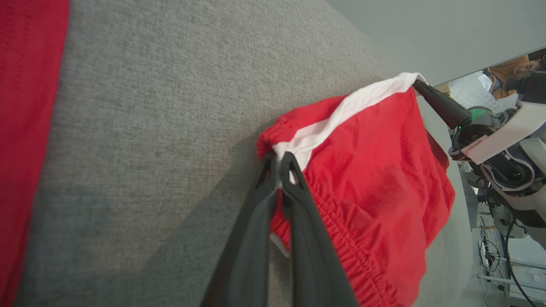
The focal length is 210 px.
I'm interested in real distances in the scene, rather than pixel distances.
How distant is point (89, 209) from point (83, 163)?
0.02 meters

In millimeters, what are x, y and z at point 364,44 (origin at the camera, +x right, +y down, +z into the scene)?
(126, -141, 282)

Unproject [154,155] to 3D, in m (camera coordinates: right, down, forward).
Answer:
(-0.051, 0.004, 0.088)

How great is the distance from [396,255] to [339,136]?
4.07 inches

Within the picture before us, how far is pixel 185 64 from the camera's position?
10.6 cm

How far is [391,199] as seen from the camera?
0.18 meters

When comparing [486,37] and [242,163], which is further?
[486,37]

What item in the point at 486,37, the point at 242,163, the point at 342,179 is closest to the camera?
the point at 242,163

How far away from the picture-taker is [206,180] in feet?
0.33

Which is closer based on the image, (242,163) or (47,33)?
(47,33)

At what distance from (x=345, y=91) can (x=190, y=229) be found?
18.1 cm

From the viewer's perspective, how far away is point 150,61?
96 mm

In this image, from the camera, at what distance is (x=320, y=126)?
0.15 metres

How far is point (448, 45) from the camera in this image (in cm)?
71.0

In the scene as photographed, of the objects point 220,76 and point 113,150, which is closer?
point 113,150

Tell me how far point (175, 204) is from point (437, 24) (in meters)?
0.87

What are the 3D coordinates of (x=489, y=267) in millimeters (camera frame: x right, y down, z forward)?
(1928, 1086, 1712)

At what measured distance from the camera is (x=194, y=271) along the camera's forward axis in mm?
89

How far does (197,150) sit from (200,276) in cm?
5.7

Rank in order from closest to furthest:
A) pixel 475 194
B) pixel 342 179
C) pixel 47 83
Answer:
pixel 47 83, pixel 342 179, pixel 475 194

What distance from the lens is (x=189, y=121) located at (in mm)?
101

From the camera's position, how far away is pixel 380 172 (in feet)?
0.64
